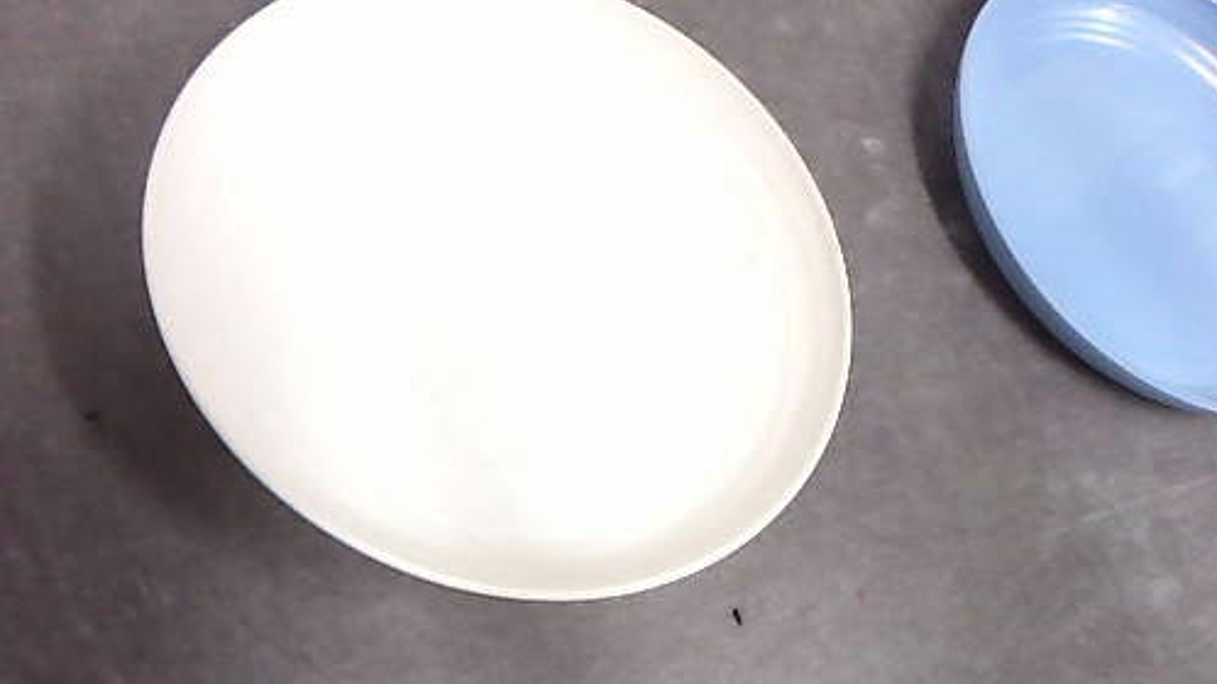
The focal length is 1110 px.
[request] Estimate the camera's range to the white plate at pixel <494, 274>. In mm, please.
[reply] 339 mm
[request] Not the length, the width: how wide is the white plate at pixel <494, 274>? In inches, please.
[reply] 7.9 in
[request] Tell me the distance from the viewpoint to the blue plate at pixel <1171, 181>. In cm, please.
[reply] 45.8 cm
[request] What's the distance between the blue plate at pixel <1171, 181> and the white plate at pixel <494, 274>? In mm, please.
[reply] 292 mm
